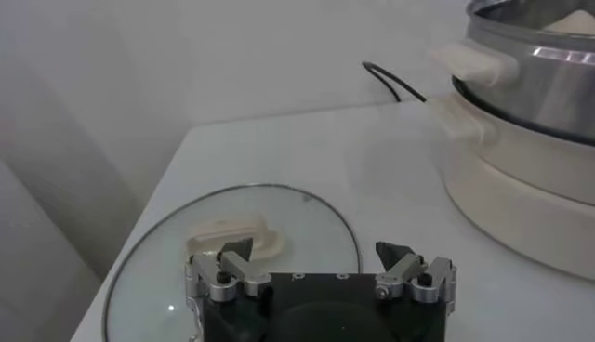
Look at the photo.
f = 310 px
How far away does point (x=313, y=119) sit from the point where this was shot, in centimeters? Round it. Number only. 63
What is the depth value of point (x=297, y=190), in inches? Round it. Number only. 17
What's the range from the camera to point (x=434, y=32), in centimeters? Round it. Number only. 58
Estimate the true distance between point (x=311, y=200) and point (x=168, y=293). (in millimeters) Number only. 206
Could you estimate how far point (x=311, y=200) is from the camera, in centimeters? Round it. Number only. 42
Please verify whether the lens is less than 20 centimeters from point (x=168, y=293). no
